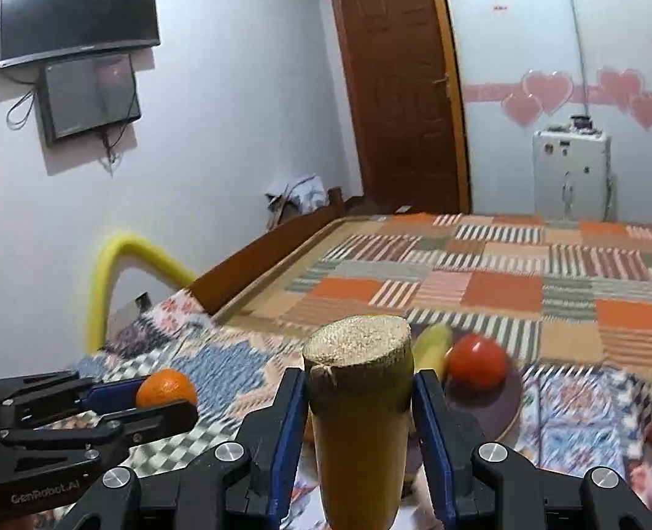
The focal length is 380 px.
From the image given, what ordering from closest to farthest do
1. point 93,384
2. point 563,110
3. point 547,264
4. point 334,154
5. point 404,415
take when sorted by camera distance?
point 404,415
point 93,384
point 547,264
point 563,110
point 334,154

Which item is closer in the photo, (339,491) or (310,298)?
(339,491)

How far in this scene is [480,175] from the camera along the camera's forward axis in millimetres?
1997

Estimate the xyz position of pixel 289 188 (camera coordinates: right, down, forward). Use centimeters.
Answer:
(-20.5, -42.3, 208.1)

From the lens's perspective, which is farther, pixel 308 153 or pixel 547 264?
pixel 308 153

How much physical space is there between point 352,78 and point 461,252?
217.9cm

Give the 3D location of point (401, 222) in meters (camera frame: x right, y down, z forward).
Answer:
(0.274, -0.156, 1.362)

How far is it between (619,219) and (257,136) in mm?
2083

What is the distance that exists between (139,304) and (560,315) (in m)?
1.449

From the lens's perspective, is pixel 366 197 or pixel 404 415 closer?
pixel 404 415

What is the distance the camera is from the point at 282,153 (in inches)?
88.60

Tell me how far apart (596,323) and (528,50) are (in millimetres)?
1667

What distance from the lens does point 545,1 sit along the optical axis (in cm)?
138.3

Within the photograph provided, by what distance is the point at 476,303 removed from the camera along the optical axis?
2.559ft

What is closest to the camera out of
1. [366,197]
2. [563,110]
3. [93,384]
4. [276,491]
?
[276,491]

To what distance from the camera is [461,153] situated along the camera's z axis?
196.0 centimetres

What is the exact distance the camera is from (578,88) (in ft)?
4.927

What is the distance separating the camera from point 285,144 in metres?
2.276

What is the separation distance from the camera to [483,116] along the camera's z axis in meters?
1.855

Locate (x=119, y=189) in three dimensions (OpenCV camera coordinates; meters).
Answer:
(-0.807, -0.302, 1.307)

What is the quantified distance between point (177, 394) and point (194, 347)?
30.1cm

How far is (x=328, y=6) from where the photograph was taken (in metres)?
2.497

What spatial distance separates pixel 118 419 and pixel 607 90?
2.225 metres
